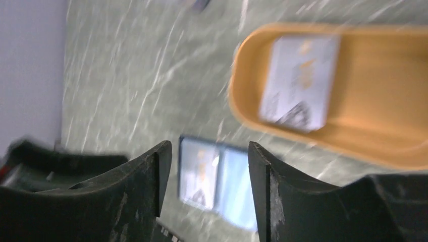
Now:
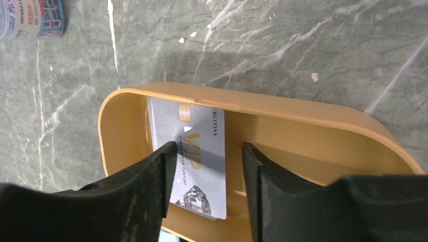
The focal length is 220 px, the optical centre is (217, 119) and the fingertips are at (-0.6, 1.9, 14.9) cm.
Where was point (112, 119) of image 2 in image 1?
[242, 61]
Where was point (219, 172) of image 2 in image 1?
[320, 91]
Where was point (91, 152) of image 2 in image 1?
[192, 101]
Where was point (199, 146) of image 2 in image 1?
[311, 70]
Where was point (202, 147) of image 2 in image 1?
[314, 70]
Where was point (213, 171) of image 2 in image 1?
[316, 90]
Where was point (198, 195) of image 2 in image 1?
[299, 112]
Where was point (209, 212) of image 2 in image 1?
[307, 123]
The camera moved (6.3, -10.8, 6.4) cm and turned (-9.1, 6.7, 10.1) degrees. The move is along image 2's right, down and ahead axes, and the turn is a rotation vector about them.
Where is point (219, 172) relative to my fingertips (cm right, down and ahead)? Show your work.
In image 1: (320, 91)
Lens distortion: small
Without the rotation = (320, 91) rotated by (9.1, -6.7, -10.1) degrees = (284, 41)
Shift in y = 41 - 172 = -131 px
Pixels from centre = 41 - 119 = -78 px
Depth = (focal length * move down - pixels from centre * move ahead) / shift = (220 * (-10.8) - (-78) * 6.4) / (-131) = (-2376 - (-499.2)) / (-131) = -1876.8 / (-131) = 14.3 cm
Right of the camera = (x - centre x) * depth / focal length = (219 - 217) * 14.3 / 220 = 0.1 cm
Down from the camera = (y - centre y) * depth / focal length = (172 - 119) * 14.3 / 220 = 3.4 cm
From the fingertips = (right, down, depth) - fingertips = (0.1, 3.4, 14.3) - (-0.6, 1.9, 14.9) = (0.7, 1.5, -0.6) cm
Between the fingers? yes
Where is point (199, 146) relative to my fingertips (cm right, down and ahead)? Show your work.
In image 1: (311, 70)
Lens distortion: small
Without the rotation = (311, 70) rotated by (9.1, -6.7, -10.1) degrees = (273, 21)
Shift in y = 21 - 146 = -125 px
Pixels from centre = 21 - 119 = -98 px
Depth = (focal length * move down - pixels from centre * move ahead) / shift = (220 * (-10.8) - (-98) * 6.4) / (-125) = (-2376 - (-627.2)) / (-125) = -1748.8 / (-125) = 14.0 cm
Right of the camera = (x - centre x) * depth / focal length = (199 - 217) * 14.0 / 220 = -1.1 cm
Down from the camera = (y - centre y) * depth / focal length = (146 - 119) * 14.0 / 220 = 1.7 cm
From the fingertips = (right, down, depth) - fingertips = (-1.1, 1.7, 14.0) - (-0.6, 1.9, 14.9) = (-0.5, -0.2, -0.9) cm
Between the fingers? yes
